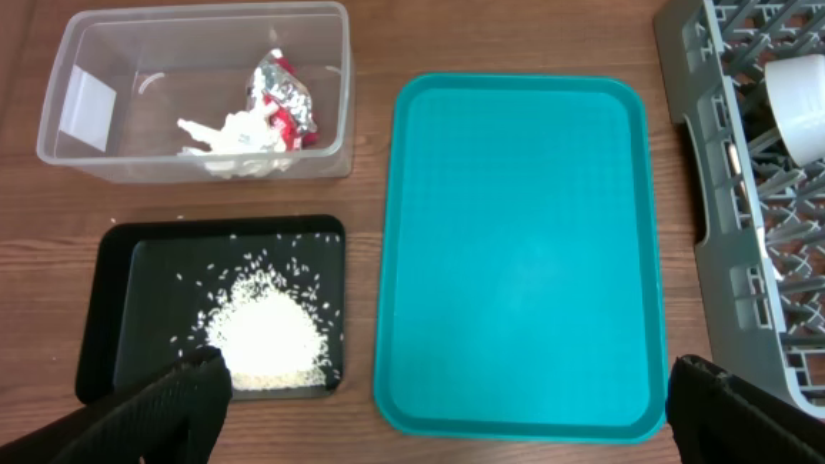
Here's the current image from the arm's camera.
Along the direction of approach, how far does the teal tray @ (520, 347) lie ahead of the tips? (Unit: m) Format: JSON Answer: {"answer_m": 0.312}
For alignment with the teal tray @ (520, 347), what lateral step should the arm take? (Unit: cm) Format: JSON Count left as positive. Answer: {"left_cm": -7.6}
